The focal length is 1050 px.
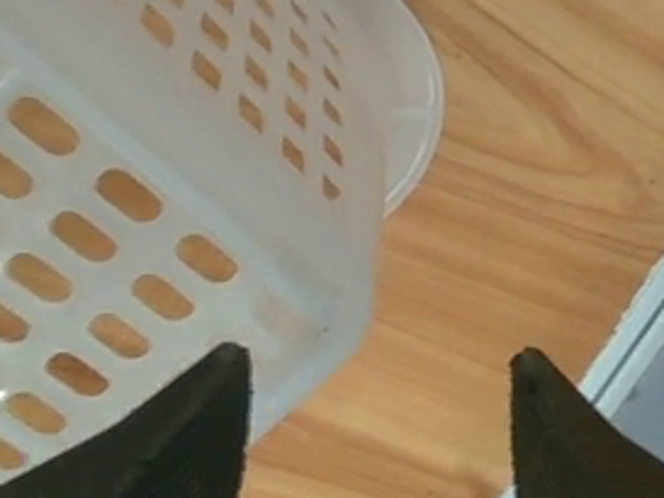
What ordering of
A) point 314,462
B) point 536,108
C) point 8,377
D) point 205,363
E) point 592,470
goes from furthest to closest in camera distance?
point 314,462 > point 536,108 > point 8,377 > point 205,363 > point 592,470

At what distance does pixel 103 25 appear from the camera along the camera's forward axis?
148 millimetres

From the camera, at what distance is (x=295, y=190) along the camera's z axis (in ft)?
0.55

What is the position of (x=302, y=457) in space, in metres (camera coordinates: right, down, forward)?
(-0.008, 0.063, 0.318)

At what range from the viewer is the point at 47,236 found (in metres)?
0.15

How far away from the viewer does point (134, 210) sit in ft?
0.49

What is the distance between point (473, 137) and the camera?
0.28 m

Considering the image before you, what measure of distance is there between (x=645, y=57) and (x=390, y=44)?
7.2 cm

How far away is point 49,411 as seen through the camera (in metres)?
0.17

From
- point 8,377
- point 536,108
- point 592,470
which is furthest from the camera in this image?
point 536,108

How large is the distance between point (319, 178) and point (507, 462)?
189mm

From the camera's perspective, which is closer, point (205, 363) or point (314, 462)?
point (205, 363)

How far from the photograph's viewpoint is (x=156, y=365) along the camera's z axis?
16.4 centimetres

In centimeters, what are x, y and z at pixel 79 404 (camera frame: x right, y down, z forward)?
(-3.9, 2.4, 16.6)

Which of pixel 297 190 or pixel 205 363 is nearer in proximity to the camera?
pixel 205 363

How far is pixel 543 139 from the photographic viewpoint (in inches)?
11.14

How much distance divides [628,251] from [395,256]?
0.07 m

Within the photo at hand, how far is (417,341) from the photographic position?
306mm

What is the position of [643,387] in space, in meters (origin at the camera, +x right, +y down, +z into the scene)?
(0.107, 0.048, 0.352)

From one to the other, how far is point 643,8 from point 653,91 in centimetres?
2.4

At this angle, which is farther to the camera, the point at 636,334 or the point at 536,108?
the point at 636,334

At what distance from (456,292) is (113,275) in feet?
0.53
